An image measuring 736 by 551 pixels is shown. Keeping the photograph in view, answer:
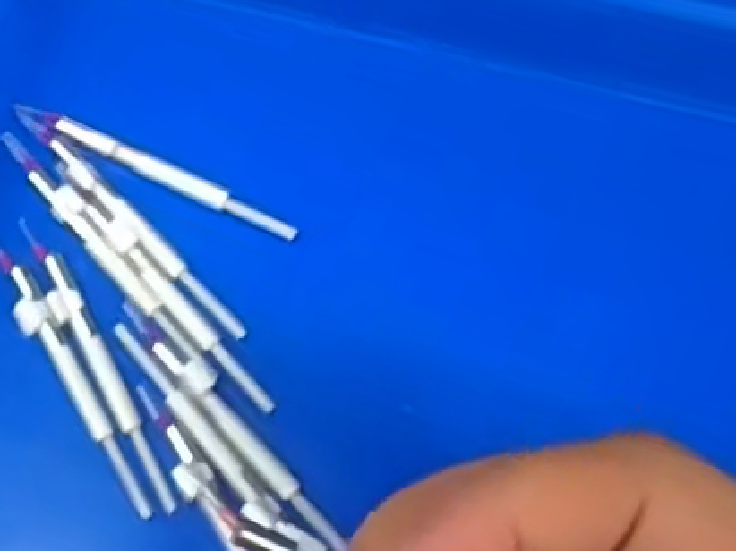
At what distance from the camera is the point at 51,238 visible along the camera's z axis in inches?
11.25

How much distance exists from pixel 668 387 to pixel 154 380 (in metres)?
0.133

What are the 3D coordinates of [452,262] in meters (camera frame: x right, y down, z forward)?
(0.022, -0.004, 0.346)

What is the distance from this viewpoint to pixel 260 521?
10.81 inches

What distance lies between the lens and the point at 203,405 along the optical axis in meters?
0.280

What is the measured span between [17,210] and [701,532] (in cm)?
17.2

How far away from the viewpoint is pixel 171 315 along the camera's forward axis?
11.26 inches

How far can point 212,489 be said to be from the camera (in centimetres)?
27.6

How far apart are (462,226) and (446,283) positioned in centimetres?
1.7

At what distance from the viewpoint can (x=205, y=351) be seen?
0.938ft

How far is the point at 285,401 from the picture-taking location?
1.144 ft

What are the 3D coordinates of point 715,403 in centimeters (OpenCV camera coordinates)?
(8.2, 3.1, 32.1)

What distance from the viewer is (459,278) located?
0.346 m

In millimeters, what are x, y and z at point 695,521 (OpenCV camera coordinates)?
(48, 37, 196)

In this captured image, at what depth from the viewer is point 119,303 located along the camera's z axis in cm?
28.5

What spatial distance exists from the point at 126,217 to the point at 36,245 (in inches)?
0.93
